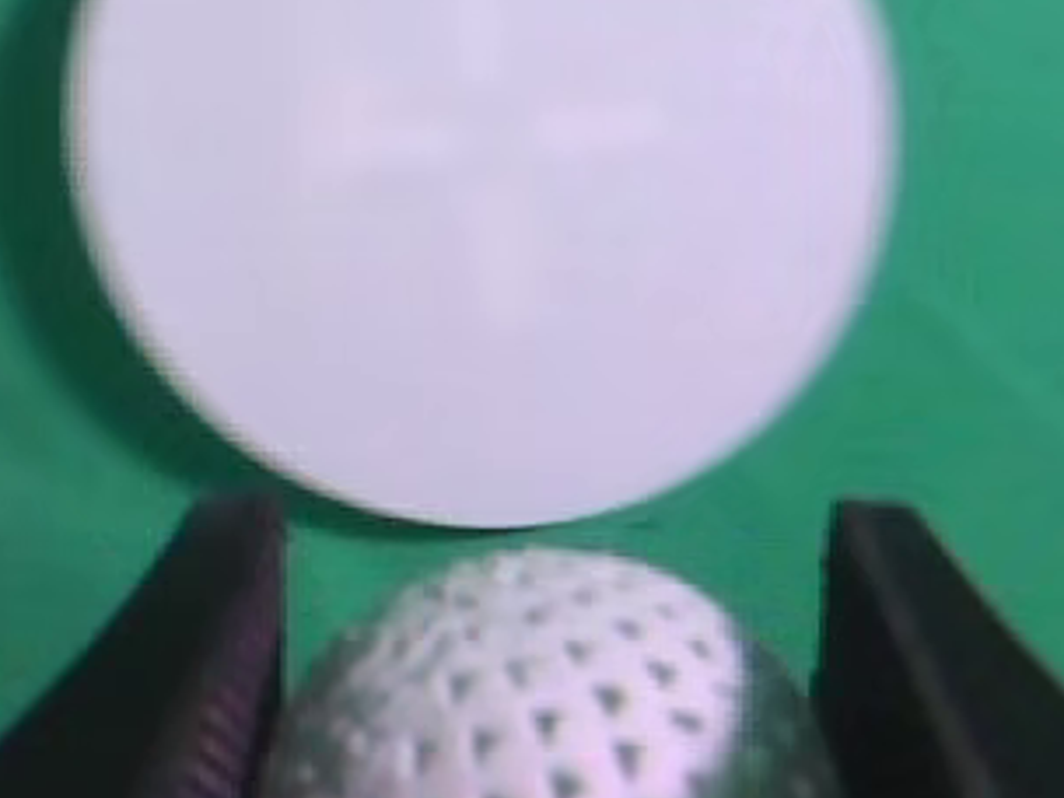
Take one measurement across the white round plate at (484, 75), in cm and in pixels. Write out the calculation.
Real size ~ 12.3 cm
Edge pixels: (71, 124), (894, 124)
Size in the image = 894 - 71 = 823 px
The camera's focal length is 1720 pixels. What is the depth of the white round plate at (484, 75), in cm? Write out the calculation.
Distance from the camera = focal length * real size / size in the image = 1720 * 12.3 / 823 = 25.7 cm
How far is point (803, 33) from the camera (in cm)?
25.7
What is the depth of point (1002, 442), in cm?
26.4
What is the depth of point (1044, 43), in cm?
25.9
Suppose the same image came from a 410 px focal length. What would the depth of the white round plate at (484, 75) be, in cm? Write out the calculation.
Distance from the camera = focal length * real size / size in the image = 410 * 12.3 / 823 = 6.1 cm
